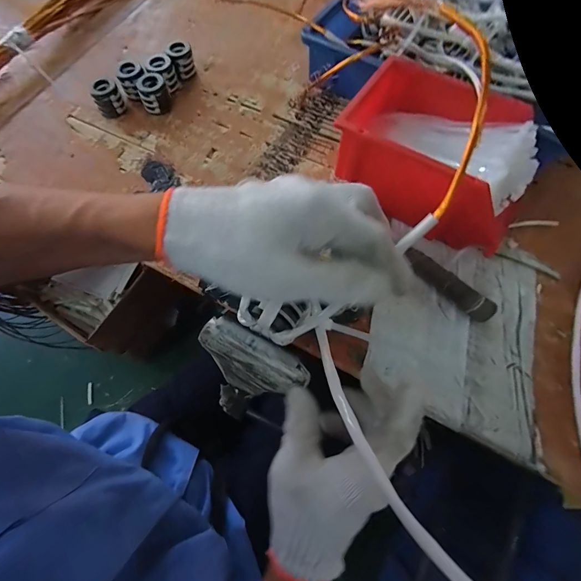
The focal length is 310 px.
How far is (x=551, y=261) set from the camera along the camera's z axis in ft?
1.556

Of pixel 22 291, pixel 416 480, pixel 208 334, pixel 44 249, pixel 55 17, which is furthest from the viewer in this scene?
pixel 416 480

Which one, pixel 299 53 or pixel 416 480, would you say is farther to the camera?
pixel 416 480

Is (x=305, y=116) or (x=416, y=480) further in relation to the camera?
(x=416, y=480)

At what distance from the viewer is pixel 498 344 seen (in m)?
0.417

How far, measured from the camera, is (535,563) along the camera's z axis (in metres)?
0.519

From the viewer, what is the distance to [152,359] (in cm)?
121.0

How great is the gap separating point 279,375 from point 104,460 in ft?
0.724

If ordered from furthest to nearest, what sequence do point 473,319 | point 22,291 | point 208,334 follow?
point 22,291 > point 473,319 > point 208,334

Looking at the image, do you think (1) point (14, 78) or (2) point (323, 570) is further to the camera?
(1) point (14, 78)

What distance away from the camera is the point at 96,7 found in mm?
700

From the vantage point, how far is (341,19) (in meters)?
0.579

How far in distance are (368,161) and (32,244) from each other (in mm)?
353

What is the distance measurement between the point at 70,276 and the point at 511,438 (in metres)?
1.124

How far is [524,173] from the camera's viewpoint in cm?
42.5

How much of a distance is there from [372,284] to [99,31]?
0.867m

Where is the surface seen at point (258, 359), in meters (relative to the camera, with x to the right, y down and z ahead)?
(-0.031, 0.063, 0.273)

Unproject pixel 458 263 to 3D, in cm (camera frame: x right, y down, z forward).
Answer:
(23.2, -3.5, 46.1)

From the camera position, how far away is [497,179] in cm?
40.9

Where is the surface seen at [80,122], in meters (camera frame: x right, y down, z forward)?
(-0.376, -0.295, 0.552)

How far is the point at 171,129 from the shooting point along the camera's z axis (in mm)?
559

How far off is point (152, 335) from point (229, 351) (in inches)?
35.97

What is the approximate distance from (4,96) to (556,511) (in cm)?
127.2
